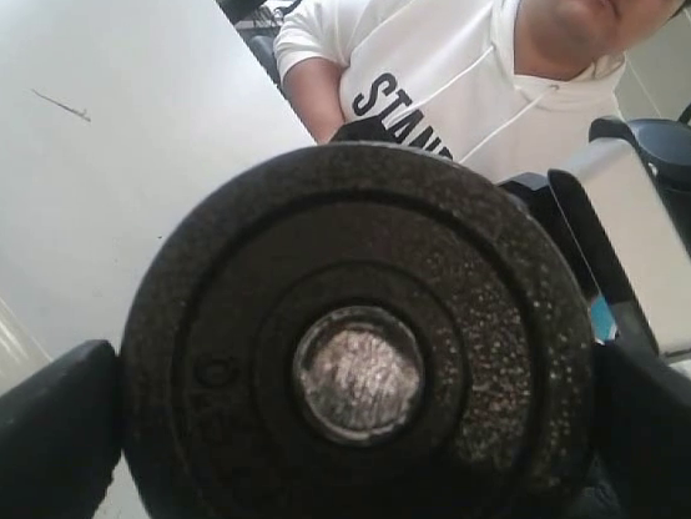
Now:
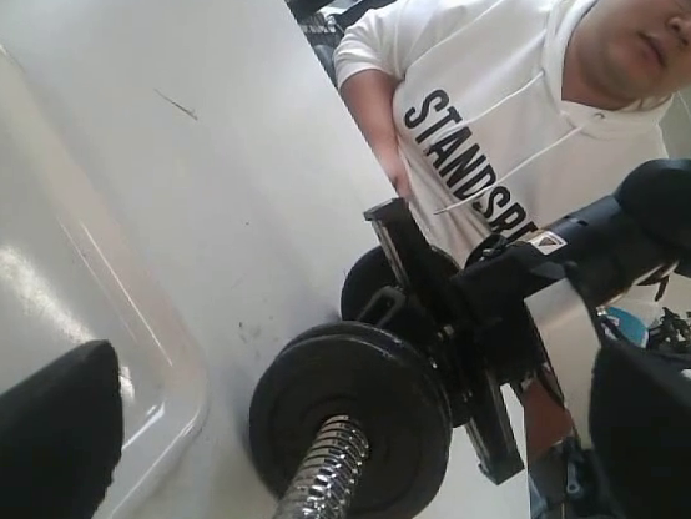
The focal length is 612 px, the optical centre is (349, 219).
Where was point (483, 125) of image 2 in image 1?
[435, 106]
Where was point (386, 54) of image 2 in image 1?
[327, 40]
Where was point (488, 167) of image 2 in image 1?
[444, 150]
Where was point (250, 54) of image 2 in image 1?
[163, 45]
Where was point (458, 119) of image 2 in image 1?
[408, 102]
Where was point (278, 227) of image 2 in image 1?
hidden
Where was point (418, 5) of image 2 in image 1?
out of view
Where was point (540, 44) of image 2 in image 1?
[488, 17]
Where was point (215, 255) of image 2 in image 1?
[120, 283]
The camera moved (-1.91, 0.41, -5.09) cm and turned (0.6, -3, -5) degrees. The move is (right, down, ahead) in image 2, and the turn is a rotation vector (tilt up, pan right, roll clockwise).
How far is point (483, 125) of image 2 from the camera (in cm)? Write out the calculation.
Same point in image 1: (435, 106)
Lens distortion: small
Corrected for the turn = (435, 106) rotated by (-0.6, 3, 5) degrees = (477, 121)
Disparity in x = 477 - 483 = -6 px, too small to triangulate
Estimated depth: about 82.9 cm
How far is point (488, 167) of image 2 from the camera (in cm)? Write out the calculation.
Same point in image 1: (444, 150)
Lens distortion: small
Corrected for the turn = (444, 150) rotated by (-0.6, 3, 5) degrees = (482, 166)
Disparity in x = 482 - 488 = -6 px, too small to triangulate
Estimated depth: about 83.1 cm
